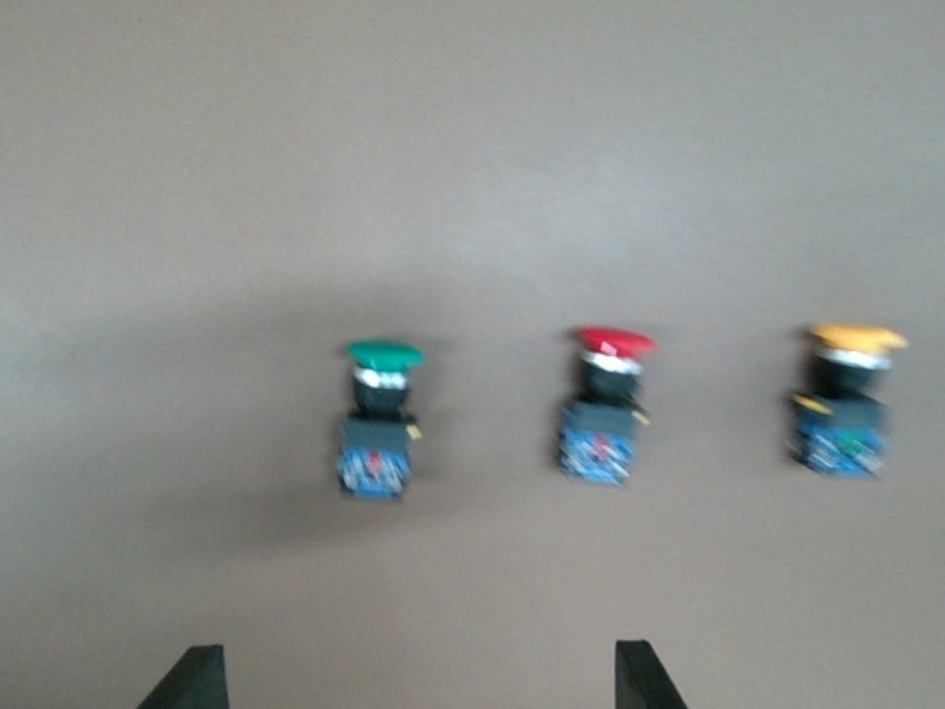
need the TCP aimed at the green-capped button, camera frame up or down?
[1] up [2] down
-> 1
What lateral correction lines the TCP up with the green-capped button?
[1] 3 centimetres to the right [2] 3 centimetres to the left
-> 2
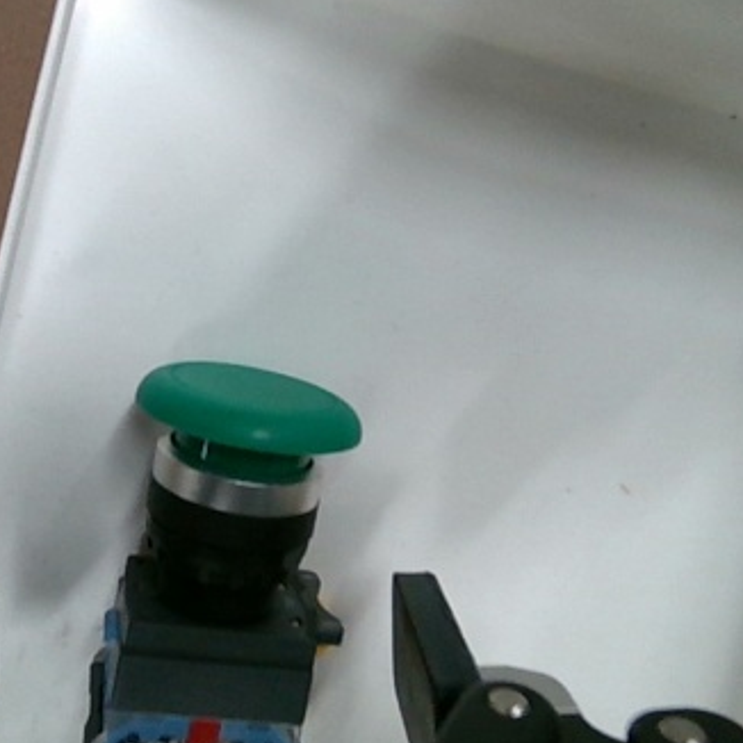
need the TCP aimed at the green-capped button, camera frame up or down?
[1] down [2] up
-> 2
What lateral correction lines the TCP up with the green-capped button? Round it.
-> 1 centimetre to the right
